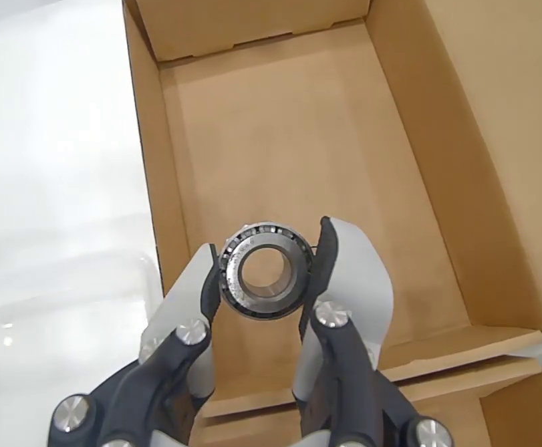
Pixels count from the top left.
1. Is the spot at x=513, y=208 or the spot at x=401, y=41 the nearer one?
the spot at x=513, y=208
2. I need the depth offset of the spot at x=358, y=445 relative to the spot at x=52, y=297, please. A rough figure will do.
-19 centimeters
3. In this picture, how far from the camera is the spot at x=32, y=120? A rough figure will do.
29 centimeters
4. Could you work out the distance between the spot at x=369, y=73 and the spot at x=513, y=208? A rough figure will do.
17 centimeters
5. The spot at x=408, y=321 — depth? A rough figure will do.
23 centimeters
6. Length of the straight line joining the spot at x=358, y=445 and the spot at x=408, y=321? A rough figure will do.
20 centimeters
